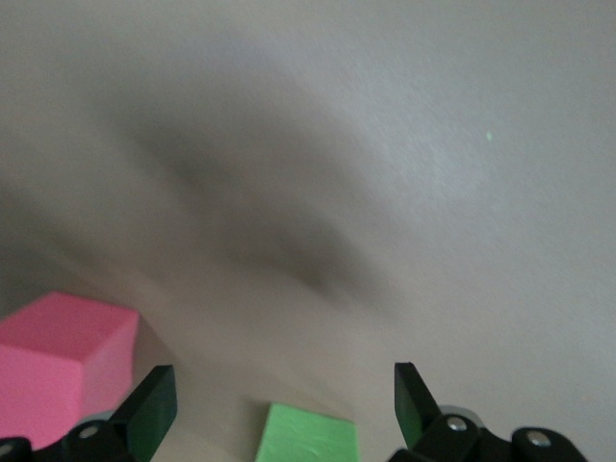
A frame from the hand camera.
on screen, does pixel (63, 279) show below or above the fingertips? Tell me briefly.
In the picture, pixel (63, 279) is above the fingertips.
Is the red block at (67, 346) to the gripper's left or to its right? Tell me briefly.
Pretty sure it's left.
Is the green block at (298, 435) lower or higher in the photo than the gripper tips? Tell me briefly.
In the photo, the green block at (298, 435) appears lower than the gripper tips.
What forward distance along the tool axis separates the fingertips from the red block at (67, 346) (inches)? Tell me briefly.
1.3 inches or so.
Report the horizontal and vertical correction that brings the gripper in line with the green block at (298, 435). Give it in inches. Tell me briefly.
Translate 0.2 inches right and 2.9 inches down.
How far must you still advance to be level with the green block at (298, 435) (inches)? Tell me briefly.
Close to 2.3 inches.
